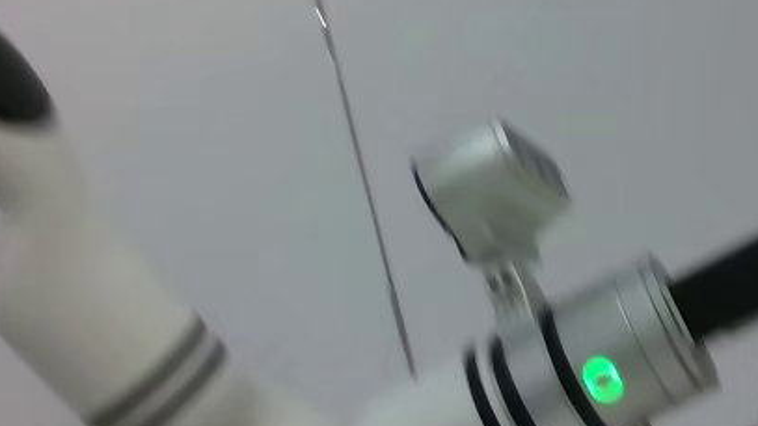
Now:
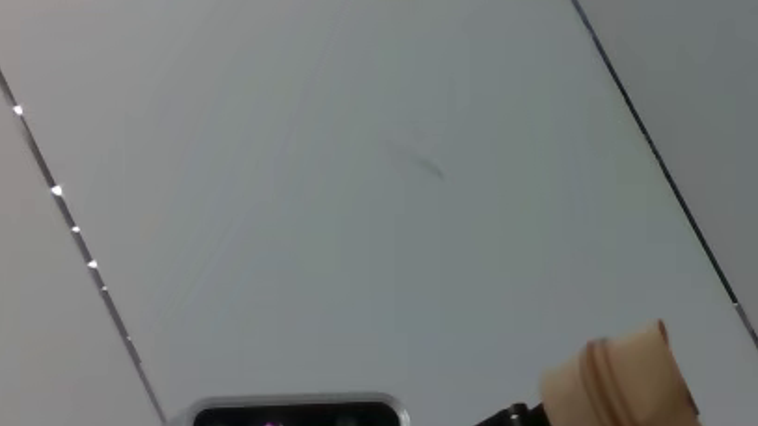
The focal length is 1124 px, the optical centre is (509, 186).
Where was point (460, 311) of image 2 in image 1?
[608, 63]
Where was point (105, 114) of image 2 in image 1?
out of view
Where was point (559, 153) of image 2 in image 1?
out of view
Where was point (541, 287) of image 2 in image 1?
[683, 61]
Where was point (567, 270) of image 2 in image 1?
[710, 52]
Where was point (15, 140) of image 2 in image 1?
out of view
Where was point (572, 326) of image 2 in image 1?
[703, 103]
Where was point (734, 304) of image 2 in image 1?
out of view
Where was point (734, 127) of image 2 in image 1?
out of view
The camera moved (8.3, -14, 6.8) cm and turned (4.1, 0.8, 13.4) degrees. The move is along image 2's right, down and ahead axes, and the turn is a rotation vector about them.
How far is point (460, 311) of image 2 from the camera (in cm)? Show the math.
Same point in image 1: (608, 63)
Lens distortion: small
Corrected for the turn = (608, 63) rotated by (-4.1, -0.8, -13.4) degrees = (570, 126)
Shift in y = 126 − 311 = -185 px
Pixels from centre = 126 − 186 = -60 px
Depth = (focal length × move down − pixels from centre × move ahead) ÷ shift = (1124 × (-14) − (-60) × 6.8) ÷ (-185) = (-15736 − (-408)) ÷ (-185) = -15328 ÷ (-185) = 82.9 cm
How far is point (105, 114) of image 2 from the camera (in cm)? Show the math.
Same point in image 1: out of view, so can't triangulate
Estimated depth ≈ 79.4 cm
